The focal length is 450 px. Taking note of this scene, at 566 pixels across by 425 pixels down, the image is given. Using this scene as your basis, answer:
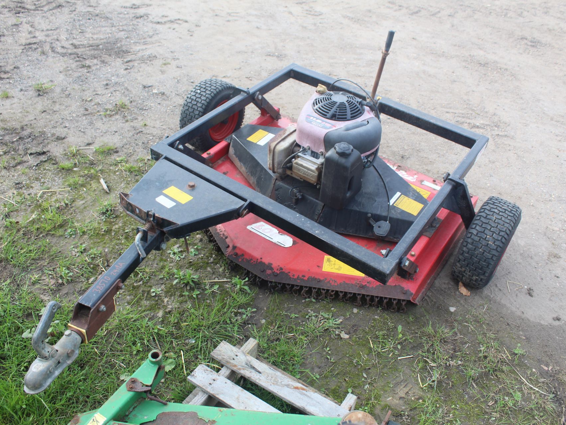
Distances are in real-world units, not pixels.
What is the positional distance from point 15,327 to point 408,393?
2146mm

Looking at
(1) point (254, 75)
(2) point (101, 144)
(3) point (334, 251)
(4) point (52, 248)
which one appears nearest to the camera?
(3) point (334, 251)

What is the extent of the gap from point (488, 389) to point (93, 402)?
202 centimetres

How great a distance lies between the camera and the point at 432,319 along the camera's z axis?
8.74 ft

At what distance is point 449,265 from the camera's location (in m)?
3.00

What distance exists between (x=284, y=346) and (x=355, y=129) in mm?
1248

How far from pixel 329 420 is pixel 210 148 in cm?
235

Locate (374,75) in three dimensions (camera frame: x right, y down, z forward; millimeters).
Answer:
(1041, -1554, 5089)

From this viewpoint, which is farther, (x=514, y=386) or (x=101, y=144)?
(x=101, y=144)

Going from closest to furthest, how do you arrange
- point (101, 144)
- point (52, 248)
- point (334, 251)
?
point (334, 251)
point (52, 248)
point (101, 144)

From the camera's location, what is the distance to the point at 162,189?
2.18 metres

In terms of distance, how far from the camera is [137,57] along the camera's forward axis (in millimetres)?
5124

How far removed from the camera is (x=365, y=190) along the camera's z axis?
9.03 ft

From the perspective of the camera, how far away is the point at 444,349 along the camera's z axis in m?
2.51

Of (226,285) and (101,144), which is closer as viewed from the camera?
(226,285)

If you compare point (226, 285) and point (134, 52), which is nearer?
point (226, 285)

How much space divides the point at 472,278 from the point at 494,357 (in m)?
0.45

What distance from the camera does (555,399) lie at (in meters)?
2.35

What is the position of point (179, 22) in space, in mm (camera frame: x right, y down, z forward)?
(-1371, -2502, 5922)

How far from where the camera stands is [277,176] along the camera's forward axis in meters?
2.79

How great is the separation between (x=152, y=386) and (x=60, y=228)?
171cm

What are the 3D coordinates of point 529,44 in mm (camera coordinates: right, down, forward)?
(3229, -2197, 5892)

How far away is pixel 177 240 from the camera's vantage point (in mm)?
3045
